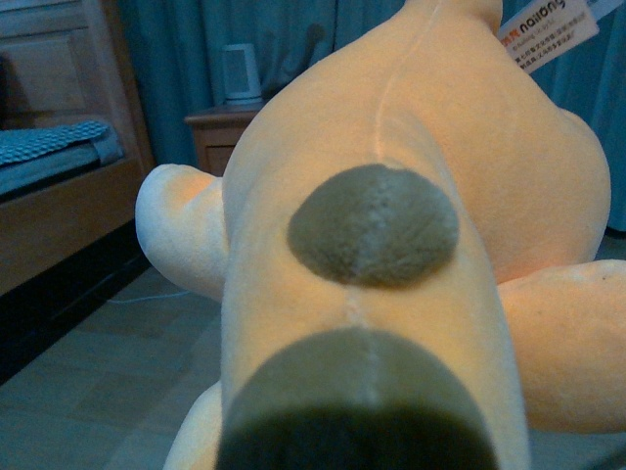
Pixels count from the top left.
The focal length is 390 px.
**Question:** Camera distance of point (380, 204)?
Options: 8.1 cm | 14.9 cm
**Answer:** 8.1 cm

**Question:** How far is point (335, 400) from me, looking through this camera?
Options: 31.6 cm | 19.0 cm | 11.4 cm | 6.9 cm
**Answer:** 6.9 cm

**Question:** how far away is point (441, 405) from the camera in this shot
Options: 26.4 cm | 13.5 cm | 3.5 cm | 6.9 cm
**Answer:** 6.9 cm

**Question:** Estimate the camera's range to point (504, 227).
Options: 6.5 cm | 9.9 cm
**Answer:** 9.9 cm

**Question:** Need depth of point (328, 391) from the camera.
Options: 14.2 cm | 4.9 cm | 10.0 cm | 7.0 cm
**Answer:** 7.0 cm

**Question:** Compute the depth of point (358, 211) in camera coordinates.
Options: 5.5 cm | 8.1 cm
**Answer:** 8.1 cm

**Question:** Find the depth of point (352, 430).
Options: 10.0 cm | 6.7 cm | 15.1 cm | 22.8 cm
**Answer:** 6.7 cm

